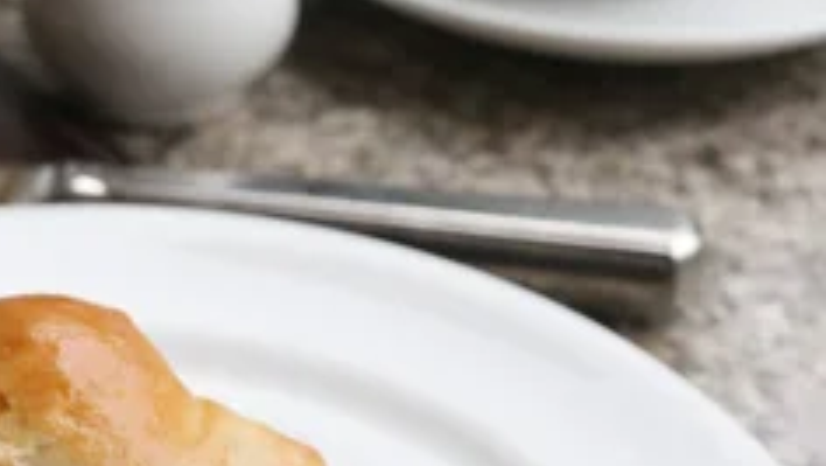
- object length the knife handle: 0.111 metres
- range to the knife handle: 0.621 metres
